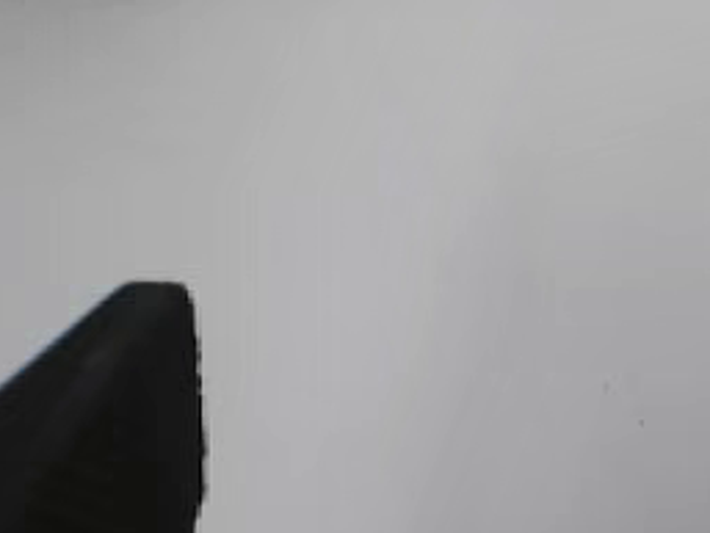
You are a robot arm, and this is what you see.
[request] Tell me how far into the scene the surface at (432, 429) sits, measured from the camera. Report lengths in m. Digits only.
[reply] 0.34
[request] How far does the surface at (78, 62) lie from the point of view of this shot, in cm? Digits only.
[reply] 40
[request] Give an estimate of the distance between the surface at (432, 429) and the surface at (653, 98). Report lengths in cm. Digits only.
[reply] 11
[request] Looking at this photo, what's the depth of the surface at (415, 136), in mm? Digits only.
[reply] 377
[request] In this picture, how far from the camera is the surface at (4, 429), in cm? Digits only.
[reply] 10
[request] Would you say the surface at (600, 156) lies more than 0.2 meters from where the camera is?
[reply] Yes.
